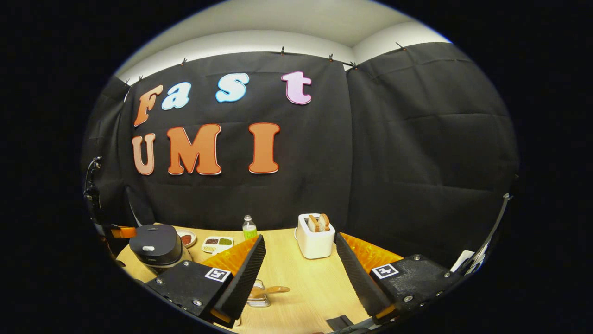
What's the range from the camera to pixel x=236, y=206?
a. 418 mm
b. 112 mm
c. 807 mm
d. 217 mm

c

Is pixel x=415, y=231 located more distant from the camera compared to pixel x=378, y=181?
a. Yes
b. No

b

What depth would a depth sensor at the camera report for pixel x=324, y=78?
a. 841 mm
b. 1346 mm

a

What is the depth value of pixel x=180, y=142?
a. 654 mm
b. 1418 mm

a

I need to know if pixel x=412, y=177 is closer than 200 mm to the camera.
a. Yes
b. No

b

